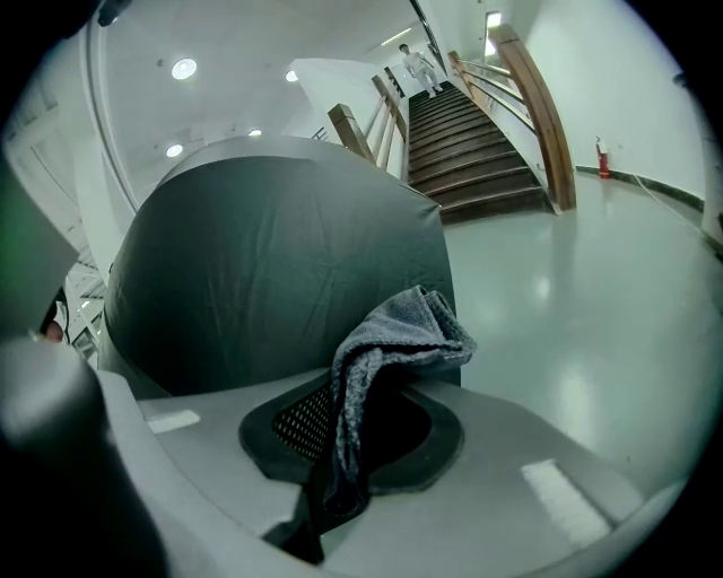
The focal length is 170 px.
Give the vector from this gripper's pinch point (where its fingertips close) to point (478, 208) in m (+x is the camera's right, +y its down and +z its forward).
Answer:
(0.917, -0.645, 1.003)

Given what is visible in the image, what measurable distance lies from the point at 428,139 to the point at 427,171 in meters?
0.766

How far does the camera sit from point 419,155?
5.920ft

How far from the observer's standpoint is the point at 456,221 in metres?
1.183

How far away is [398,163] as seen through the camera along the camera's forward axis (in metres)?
1.910

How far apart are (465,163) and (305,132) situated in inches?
259.93

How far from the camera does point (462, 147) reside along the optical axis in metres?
1.414

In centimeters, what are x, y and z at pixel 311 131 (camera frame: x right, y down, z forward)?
(-178.1, -558.7, 489.6)

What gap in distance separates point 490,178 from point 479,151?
0.500 metres

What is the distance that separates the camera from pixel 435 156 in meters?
1.623

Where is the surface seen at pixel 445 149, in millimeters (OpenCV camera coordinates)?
(983, -1562, 1558)

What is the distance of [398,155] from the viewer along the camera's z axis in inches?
77.71

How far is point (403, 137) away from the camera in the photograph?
2.213 m

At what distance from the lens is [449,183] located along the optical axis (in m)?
1.381

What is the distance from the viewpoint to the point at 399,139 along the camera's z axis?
217.4 cm

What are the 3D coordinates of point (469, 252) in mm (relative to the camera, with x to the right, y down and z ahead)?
(718, -215, 1014)

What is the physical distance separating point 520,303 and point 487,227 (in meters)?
0.582

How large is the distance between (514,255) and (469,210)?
21.39 inches

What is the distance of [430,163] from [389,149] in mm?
512
